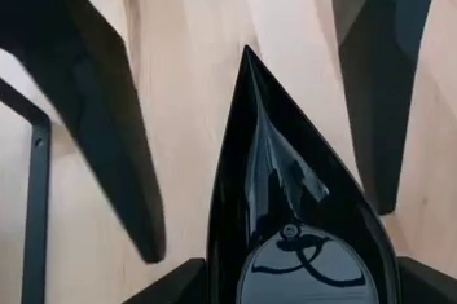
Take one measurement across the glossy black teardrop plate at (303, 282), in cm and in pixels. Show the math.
Real span ≈ 4.4 cm
Edges: (209, 234), (386, 234)
Span in the image = 386 - 209 = 177 px
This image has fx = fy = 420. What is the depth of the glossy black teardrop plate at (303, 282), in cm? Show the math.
Distance from the camera = focal length * real span / span in the image = 420 * 4.4 / 177 = 10.4 cm
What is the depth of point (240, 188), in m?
0.11
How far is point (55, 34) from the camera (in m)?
0.09
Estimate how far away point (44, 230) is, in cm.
26.9
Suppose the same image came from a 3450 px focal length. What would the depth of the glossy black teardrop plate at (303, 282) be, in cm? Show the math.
Distance from the camera = focal length * real span / span in the image = 3450 * 4.4 / 177 = 85.8 cm
